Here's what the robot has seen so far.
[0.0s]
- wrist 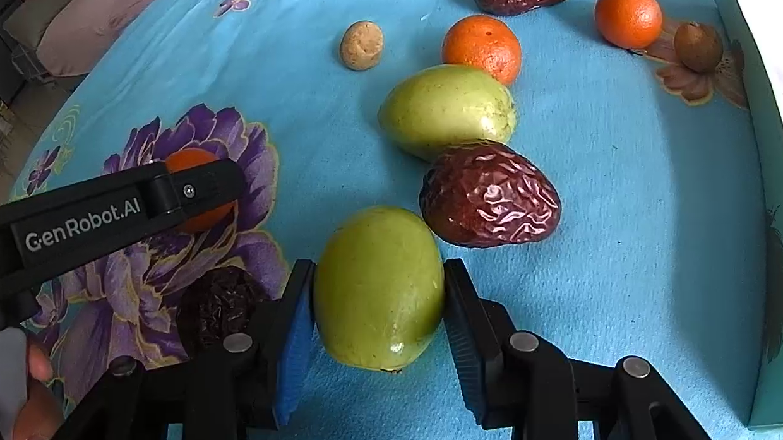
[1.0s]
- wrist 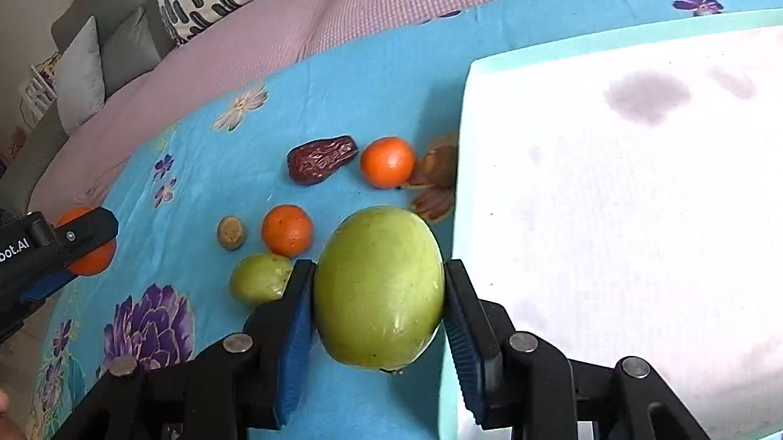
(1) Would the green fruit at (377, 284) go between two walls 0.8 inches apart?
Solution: no
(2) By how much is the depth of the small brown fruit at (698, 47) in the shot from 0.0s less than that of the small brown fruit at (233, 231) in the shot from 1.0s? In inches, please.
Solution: 6.5 inches
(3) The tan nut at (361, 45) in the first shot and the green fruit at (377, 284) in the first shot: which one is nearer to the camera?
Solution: the green fruit
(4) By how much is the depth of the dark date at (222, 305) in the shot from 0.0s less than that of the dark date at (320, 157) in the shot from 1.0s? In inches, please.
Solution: 6.7 inches
